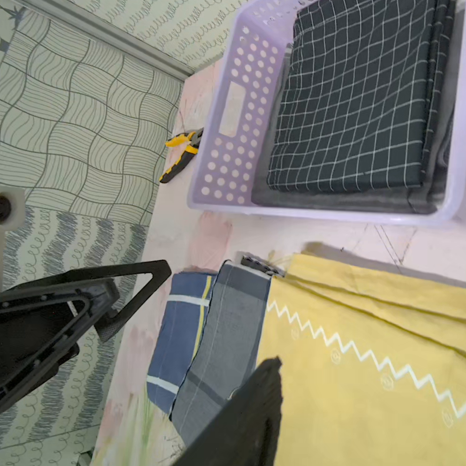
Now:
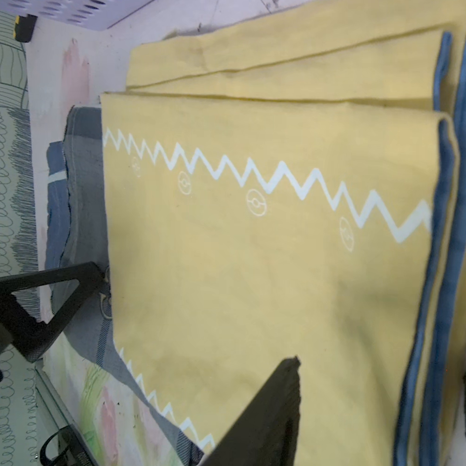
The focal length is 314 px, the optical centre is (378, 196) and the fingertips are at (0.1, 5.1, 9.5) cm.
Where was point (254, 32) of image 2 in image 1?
[392, 282]
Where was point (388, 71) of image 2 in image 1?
out of view
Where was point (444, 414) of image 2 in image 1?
out of view
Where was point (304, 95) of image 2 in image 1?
[426, 334]
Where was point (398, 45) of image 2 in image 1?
out of view
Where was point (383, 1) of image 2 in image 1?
out of view
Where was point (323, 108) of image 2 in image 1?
[439, 348]
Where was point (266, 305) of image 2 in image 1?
[384, 448]
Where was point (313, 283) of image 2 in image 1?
[421, 441]
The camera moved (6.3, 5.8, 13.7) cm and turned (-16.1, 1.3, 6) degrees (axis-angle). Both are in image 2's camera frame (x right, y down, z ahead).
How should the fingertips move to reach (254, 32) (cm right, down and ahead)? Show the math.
In image 1: (392, 282)
Lens distortion: small, but non-square pixels can throw off triangulation
Depth by eye ~ 13.5 cm
Right of the camera ~ -5.3 cm
Down from the camera ~ -6.6 cm
Offset = (right, down, depth) - fingertips = (-5.3, -6.6, 13.5) - (0.1, 5.1, 9.5) = (-5.4, -11.7, 4.0) cm
Between the fingers? no
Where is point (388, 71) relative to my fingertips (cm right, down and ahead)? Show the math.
In image 1: out of view, so can't triangulate
Depth by eye ~ 9.4 cm
Right of the camera ~ 0.3 cm
Down from the camera ~ -3.5 cm
Offset = (right, down, depth) - fingertips = (0.3, -3.5, 9.4) - (0.1, 5.1, 9.5) = (0.2, -8.6, -0.1) cm
Between the fingers? no
